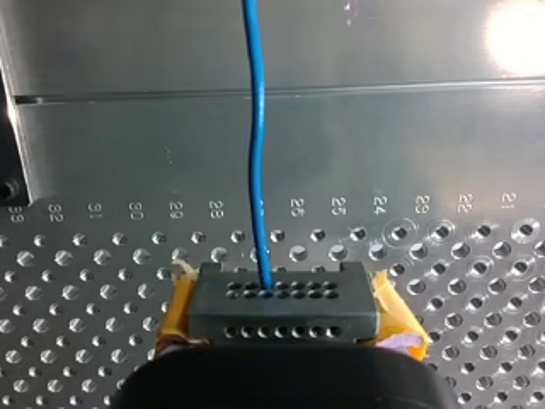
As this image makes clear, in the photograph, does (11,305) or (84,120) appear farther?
(11,305)

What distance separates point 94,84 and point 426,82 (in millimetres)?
148

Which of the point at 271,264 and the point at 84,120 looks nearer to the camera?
the point at 84,120

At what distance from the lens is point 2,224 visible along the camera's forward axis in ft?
0.85

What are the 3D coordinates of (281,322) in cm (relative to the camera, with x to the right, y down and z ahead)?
(0.2, 2.5, 10.5)

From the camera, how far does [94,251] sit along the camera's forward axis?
10.30 inches

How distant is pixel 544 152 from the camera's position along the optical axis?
236 mm

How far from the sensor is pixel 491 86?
22.7 cm

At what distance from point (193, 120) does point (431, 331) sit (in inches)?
6.46

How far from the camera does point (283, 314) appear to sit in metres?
0.11

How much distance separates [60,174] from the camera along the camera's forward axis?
24.8 centimetres

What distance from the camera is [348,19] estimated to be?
0.722 feet

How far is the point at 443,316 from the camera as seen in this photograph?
267mm

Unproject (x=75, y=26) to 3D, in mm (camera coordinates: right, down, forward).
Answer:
(-85, -77, 225)

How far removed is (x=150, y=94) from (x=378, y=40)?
103mm

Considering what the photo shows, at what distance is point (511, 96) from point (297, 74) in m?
0.10
